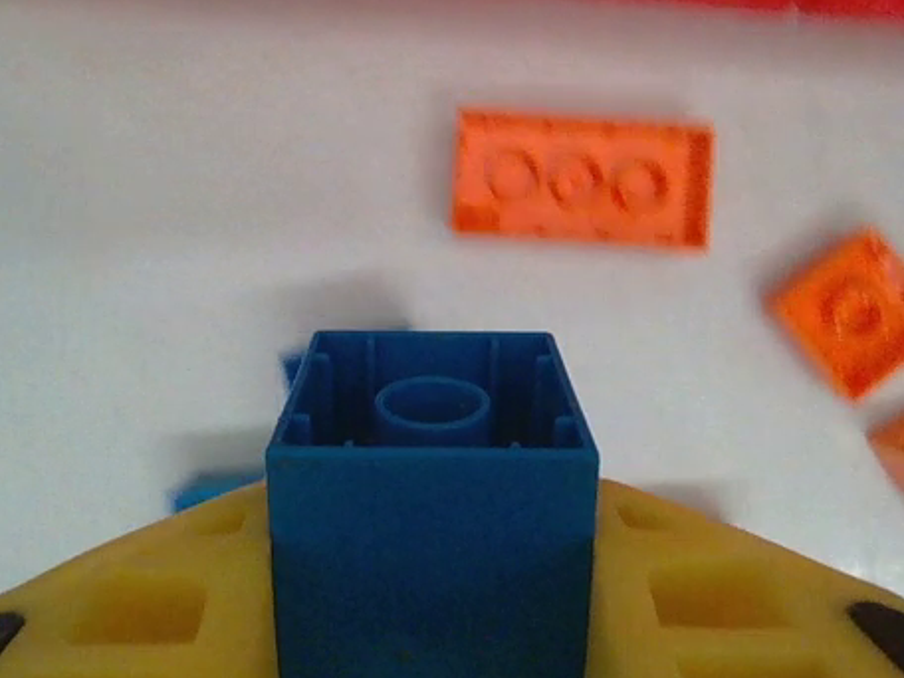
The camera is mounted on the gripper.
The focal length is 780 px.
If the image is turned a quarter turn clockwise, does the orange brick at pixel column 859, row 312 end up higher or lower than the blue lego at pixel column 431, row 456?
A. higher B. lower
B
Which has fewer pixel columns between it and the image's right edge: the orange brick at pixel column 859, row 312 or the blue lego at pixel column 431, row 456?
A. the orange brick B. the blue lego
A
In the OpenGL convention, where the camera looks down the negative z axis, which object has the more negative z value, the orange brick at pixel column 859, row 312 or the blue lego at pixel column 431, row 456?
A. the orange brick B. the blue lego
A
